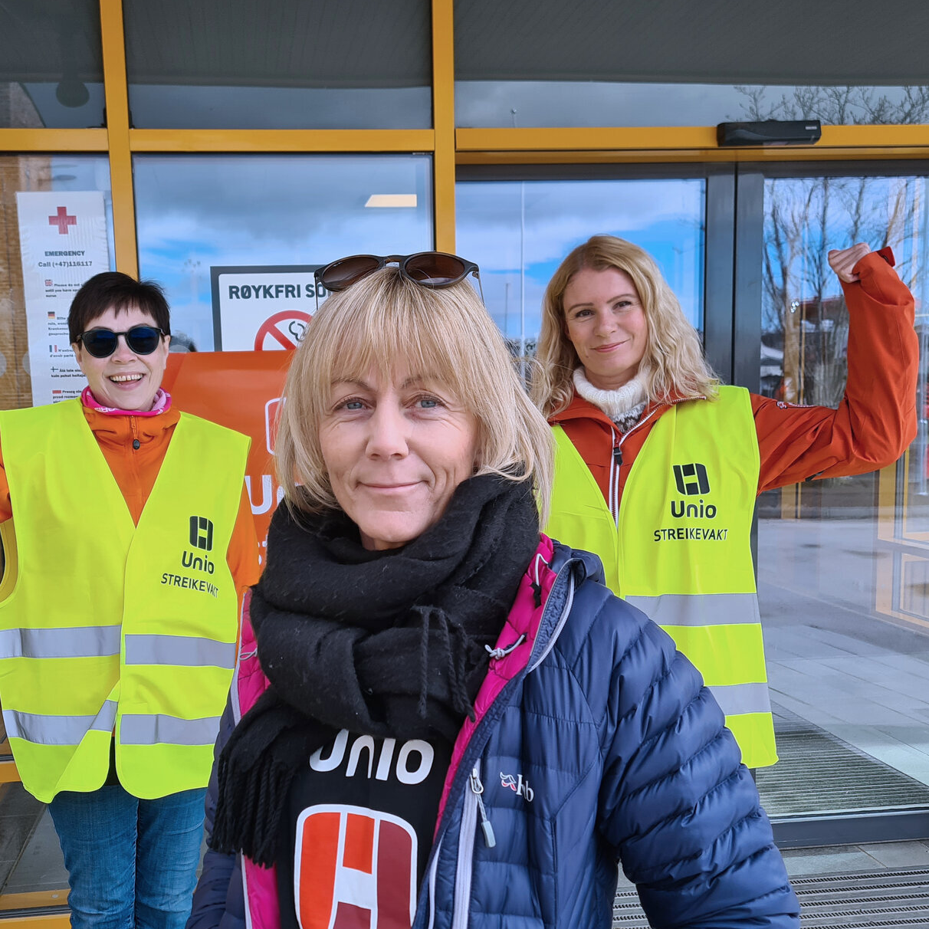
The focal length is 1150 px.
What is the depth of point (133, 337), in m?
2.00
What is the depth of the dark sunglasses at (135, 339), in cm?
202.5
